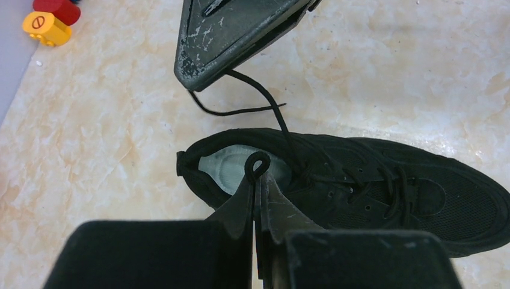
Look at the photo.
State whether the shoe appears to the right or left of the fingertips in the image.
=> right
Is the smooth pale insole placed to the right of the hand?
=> no
